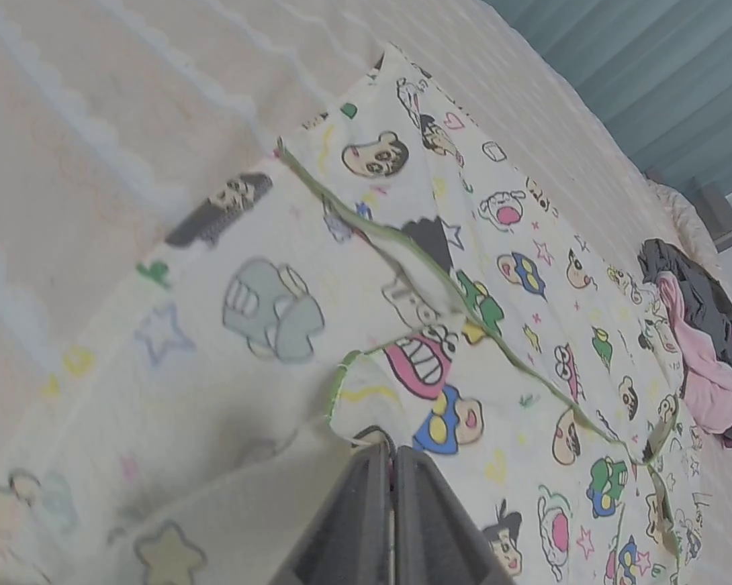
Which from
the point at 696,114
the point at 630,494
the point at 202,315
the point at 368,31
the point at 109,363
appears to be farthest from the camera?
the point at 696,114

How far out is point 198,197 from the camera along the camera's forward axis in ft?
0.496

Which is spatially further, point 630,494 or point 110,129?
point 630,494

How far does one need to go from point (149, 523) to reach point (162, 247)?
10.1cm

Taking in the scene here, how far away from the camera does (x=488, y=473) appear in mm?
171

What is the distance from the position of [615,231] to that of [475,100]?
325 mm

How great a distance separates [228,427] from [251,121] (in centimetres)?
16.5

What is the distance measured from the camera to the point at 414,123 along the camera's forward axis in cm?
22.8

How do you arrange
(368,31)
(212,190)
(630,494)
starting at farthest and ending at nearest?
(368,31), (630,494), (212,190)

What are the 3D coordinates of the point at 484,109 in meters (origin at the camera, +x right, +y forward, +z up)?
(0.147, 0.385, 0.229)

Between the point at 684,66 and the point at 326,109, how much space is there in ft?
5.342

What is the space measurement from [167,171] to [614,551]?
394mm

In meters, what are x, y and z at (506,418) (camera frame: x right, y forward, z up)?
(0.083, 0.192, -0.076)

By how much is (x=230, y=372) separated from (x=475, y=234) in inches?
7.61

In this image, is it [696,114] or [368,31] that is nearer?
[368,31]

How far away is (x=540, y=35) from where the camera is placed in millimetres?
1061

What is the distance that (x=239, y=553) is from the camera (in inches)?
3.95

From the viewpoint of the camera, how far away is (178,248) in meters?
0.133

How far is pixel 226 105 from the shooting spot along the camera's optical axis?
18.2cm

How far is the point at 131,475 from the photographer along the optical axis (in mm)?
97

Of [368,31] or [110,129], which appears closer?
[110,129]

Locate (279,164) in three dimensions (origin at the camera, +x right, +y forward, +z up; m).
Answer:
(-0.049, 0.184, 0.071)

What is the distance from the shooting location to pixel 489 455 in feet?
0.577
